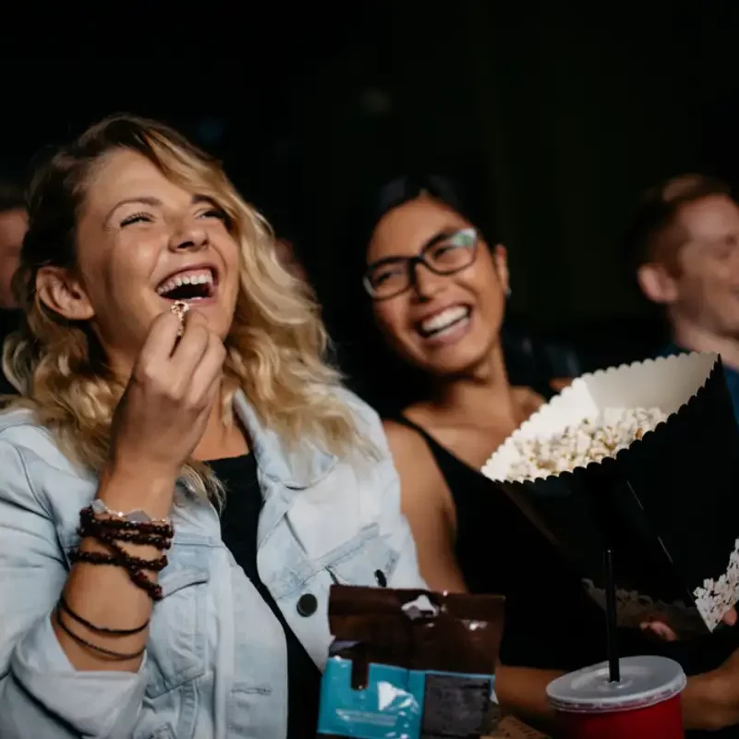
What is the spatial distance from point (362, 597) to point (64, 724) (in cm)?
33

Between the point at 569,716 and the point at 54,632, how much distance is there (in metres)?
0.55

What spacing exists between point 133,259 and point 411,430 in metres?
0.47

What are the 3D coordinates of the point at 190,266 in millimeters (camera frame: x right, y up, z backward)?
(-216, 125, -1251)

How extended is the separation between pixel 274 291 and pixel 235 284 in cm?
9

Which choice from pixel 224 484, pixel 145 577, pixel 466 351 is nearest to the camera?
pixel 145 577

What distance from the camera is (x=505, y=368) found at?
61.4 inches

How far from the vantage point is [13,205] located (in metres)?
1.31

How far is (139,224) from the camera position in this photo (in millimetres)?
1247

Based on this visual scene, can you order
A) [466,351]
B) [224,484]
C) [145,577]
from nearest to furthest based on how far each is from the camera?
[145,577] → [224,484] → [466,351]

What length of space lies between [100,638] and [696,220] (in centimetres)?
108

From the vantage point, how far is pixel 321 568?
4.14 feet

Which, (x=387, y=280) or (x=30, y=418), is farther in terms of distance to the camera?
(x=387, y=280)

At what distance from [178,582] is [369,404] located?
43cm

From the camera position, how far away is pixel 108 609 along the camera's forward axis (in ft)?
3.44

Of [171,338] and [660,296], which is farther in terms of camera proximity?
[660,296]

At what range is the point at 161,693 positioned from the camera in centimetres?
115

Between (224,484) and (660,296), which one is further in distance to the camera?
(660,296)

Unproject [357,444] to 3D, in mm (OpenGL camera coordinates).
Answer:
(-16, -101, -1392)

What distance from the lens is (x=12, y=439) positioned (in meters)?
1.17

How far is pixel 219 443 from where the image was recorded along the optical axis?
1320 mm

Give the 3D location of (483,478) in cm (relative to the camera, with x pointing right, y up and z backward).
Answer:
(16, -15, -146)

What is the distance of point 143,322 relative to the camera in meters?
1.24
